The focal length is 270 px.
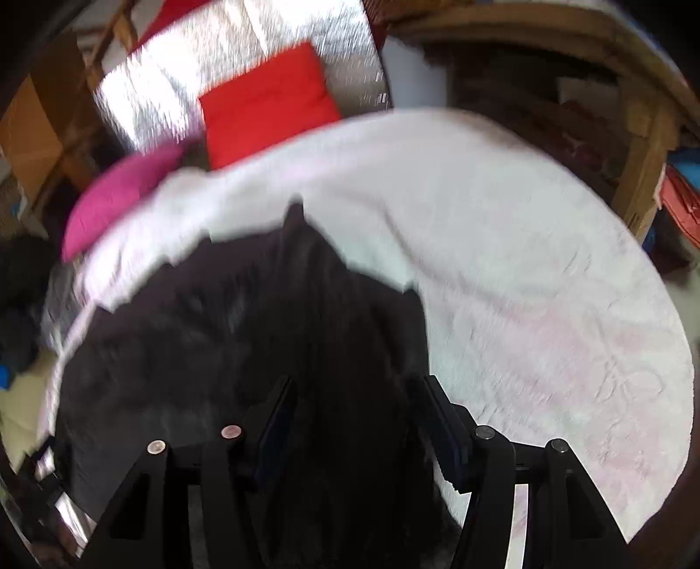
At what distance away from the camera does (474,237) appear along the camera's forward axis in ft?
0.72

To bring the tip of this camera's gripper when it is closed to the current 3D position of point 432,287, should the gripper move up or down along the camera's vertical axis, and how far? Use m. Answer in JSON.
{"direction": "up", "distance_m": 0.052}

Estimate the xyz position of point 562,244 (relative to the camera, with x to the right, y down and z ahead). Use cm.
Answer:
(19.8, -5.9, 19.3)

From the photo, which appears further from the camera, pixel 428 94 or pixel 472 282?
pixel 428 94

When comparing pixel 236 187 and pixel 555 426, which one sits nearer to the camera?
pixel 555 426

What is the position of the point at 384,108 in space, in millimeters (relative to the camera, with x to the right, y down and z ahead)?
(101, -678, 730)

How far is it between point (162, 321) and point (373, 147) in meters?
0.37

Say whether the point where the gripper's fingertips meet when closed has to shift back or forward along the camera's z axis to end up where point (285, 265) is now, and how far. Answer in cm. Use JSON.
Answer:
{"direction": "forward", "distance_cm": 5.6}

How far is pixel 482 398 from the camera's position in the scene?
5.80 inches

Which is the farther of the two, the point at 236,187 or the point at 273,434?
the point at 236,187

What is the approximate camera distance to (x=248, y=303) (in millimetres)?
174

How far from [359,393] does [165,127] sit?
1.09 meters

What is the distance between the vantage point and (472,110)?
672 mm

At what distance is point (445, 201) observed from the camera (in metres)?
0.26

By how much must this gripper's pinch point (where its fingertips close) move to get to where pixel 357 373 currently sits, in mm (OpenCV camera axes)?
(0, -2, 6)

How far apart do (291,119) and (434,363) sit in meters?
0.69

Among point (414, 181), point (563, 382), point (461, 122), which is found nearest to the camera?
point (563, 382)

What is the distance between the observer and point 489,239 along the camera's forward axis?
0.22 metres

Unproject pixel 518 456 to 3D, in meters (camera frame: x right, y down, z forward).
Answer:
(0.052, 0.048, 0.064)

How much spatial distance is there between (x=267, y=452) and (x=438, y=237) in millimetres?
217

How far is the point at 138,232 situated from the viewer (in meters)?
0.45

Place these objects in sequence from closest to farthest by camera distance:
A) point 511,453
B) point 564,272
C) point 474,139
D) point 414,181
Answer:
point 511,453
point 564,272
point 414,181
point 474,139

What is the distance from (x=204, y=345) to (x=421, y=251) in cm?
18.8

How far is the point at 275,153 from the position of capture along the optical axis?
493mm

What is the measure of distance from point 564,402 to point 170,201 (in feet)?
2.38

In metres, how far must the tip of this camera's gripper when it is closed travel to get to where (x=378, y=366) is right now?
0.01

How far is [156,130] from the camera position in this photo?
2.007 ft
